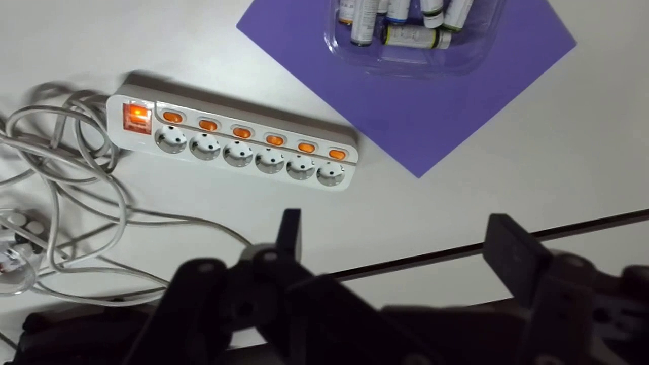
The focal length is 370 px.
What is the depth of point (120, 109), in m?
0.441
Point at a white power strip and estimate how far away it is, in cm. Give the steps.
Position in the image: (263, 147)
Opposite edges: (106, 111), (355, 167)
Size in the image = sqrt((355 - 106)^2 + (167 - 111)^2) = 255 px
Real size ≈ 31.2 cm
Distance from the camera = focal length * real size / size in the image = 370 * 31.2 / 255 = 45.3 cm
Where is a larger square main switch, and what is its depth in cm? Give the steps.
Position in the image: (138, 116)
Opposite edges: (123, 118), (151, 119)
Size in the image = sqrt((151 - 123)^2 + (119 - 118)^2) = 28 px
Real size ≈ 3.3 cm
Distance from the camera = focal length * real size / size in the image = 370 * 3.3 / 28 = 43.6 cm
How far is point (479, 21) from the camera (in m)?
0.427
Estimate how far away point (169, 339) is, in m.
0.082
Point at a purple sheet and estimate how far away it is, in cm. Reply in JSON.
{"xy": [415, 126], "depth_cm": 51.4}
